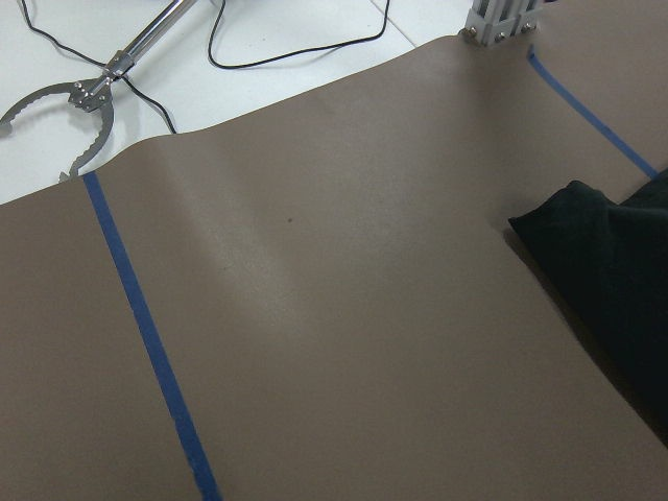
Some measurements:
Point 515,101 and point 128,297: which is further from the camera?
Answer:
point 515,101
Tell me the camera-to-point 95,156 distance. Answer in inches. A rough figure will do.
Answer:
21
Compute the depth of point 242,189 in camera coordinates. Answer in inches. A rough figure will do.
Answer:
15
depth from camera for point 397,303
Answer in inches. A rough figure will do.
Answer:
13
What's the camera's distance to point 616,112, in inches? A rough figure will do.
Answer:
17
